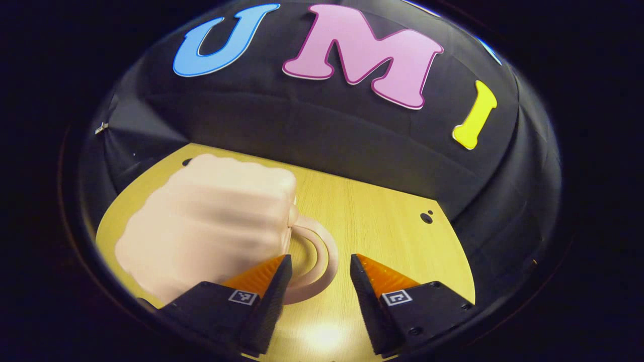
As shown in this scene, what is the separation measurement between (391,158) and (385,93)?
208mm

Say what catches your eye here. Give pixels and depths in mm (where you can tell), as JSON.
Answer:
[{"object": "closed suitcase", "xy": [207, 226]}, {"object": "worktop", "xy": [382, 226], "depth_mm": 402}]

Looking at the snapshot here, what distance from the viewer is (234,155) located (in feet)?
1.662

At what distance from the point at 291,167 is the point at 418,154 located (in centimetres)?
40.3

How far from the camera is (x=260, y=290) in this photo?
71mm

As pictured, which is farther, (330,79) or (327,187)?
(327,187)

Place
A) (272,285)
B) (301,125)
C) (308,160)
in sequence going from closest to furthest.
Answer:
(272,285)
(301,125)
(308,160)

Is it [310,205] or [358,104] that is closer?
[358,104]

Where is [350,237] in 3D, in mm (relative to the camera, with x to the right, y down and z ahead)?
(70, 144, 358)

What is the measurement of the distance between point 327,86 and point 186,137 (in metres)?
0.592

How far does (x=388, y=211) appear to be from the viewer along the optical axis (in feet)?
1.474

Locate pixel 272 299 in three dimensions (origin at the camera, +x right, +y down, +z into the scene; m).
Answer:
(-0.026, 0.072, 0.064)

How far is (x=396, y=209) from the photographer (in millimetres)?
461

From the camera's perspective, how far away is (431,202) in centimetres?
52.4

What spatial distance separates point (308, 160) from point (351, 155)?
5.28 inches

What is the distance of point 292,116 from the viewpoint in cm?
37.9

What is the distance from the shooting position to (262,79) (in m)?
0.298

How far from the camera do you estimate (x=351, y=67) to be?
0.265 meters
